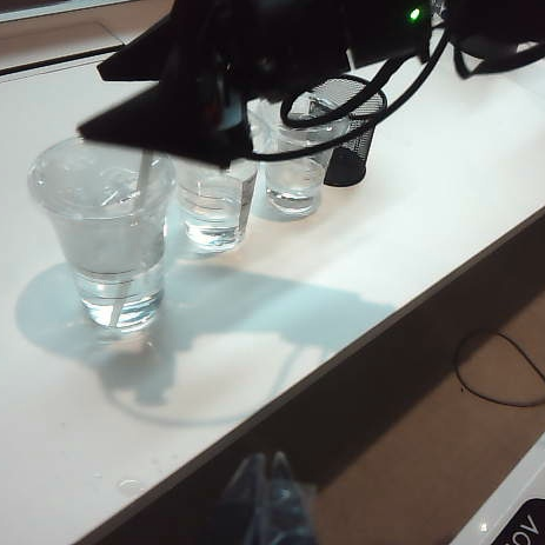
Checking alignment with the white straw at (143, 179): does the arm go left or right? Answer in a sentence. The lateral correction needed for the white straw at (143, 179) is to the left.
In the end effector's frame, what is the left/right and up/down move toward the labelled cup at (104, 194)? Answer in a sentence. To center the labelled cup at (104, 194) on the tool axis, the gripper moves 5.6 in left and 2.3 in down.
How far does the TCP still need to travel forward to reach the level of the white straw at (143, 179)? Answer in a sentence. For the fingertips to be even with the white straw at (143, 179), the arm must advance 11.8 in.
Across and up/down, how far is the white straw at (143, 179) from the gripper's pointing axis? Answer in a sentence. Aligning the claw with the white straw at (143, 179) in the end effector's frame takes 4.7 in left and 2.1 in down.
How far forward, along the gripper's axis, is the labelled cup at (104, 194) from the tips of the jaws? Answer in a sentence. The remaining forward travel before the fingers are even with the labelled cup at (104, 194) is 11.1 in.
